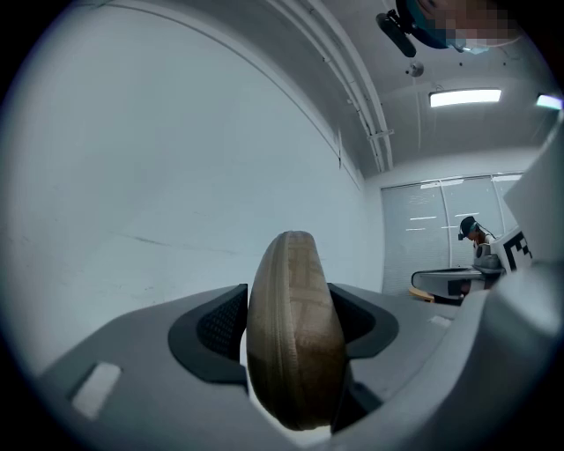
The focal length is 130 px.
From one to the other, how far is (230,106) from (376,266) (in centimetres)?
246.2

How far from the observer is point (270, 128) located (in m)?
0.590

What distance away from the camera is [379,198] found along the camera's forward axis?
76.43 inches

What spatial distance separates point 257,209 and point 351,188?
4.540 ft

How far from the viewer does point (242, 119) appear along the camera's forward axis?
475 mm

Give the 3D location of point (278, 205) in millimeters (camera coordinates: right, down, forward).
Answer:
(-22, -86, 606)

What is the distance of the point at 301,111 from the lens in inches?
31.80

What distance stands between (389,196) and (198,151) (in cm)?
253.8

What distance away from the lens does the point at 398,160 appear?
1.771 metres

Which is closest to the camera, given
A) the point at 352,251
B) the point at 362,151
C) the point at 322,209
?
the point at 322,209

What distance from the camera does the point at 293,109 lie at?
2.405 ft

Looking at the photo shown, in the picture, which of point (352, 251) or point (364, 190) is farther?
point (364, 190)

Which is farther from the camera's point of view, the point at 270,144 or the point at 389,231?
the point at 389,231

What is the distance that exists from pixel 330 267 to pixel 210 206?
895mm

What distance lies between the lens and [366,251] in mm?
1917

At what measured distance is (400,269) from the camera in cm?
156.5

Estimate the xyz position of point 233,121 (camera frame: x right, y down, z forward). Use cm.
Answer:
(-20.2, -42.1, 44.3)
